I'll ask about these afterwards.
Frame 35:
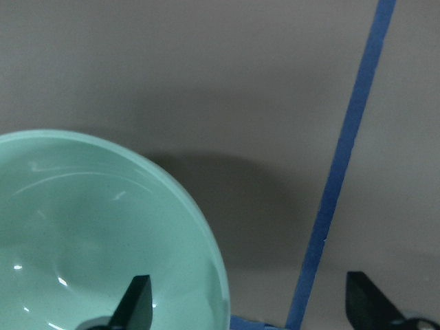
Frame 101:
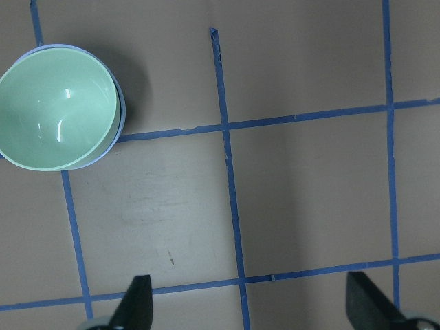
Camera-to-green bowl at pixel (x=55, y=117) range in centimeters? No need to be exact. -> 45 centimeters
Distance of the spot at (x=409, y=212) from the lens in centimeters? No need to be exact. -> 50 centimeters
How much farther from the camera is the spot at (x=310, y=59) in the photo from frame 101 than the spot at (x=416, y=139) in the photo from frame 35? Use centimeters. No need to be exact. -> 26 centimeters
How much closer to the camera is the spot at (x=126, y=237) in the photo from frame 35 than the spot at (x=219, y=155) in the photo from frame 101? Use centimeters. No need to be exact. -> 28 centimeters
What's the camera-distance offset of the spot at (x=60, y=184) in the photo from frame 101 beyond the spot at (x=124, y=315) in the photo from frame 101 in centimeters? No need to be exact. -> 36 centimeters
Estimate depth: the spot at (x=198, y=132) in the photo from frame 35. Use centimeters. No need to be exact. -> 19 centimeters
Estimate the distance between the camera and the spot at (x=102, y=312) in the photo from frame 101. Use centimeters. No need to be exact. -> 51 centimeters
